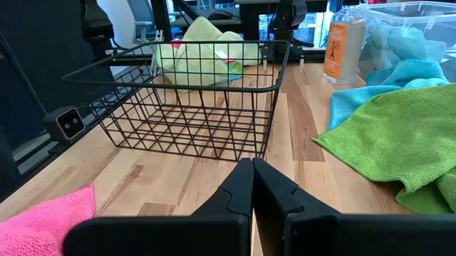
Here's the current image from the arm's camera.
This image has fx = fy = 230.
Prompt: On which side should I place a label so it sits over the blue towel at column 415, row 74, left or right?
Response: Right

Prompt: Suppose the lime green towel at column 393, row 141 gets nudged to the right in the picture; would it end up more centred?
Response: No

